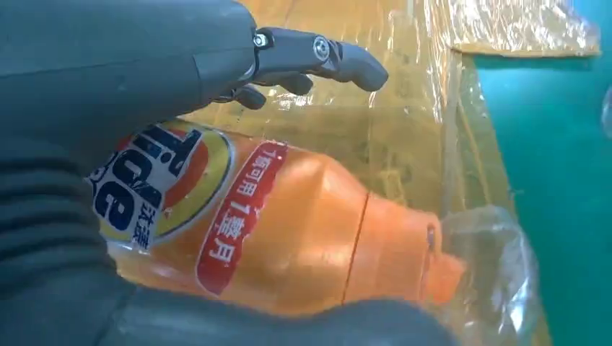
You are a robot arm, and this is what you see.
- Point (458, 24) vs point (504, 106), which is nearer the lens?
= point (504, 106)
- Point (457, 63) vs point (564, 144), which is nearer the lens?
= point (564, 144)
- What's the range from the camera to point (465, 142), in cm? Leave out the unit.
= 18.7
